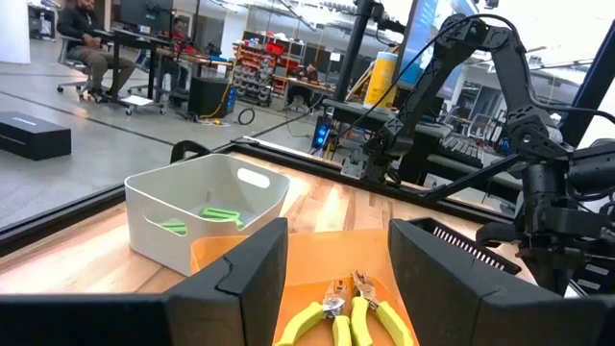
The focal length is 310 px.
Prompt: From where this photo was taken, how far away is the surface at column 249, row 206? [m]
Response: 0.51 m

Prompt: Estimate how far from the lens the surface at column 321, row 304 is. [m]
Response: 0.35 m

Prompt: Guess how far the surface at column 12, row 160 is from the lens. [m]
Response: 2.12 m

